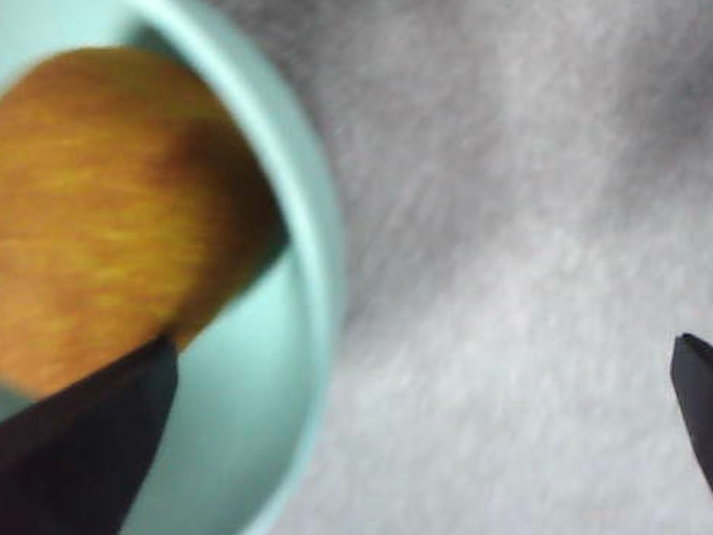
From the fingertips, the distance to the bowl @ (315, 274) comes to 4 cm.
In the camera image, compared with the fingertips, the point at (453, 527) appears lower.
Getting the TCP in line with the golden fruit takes 5 cm left and 3 cm up.
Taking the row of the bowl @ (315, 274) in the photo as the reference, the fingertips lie below it.
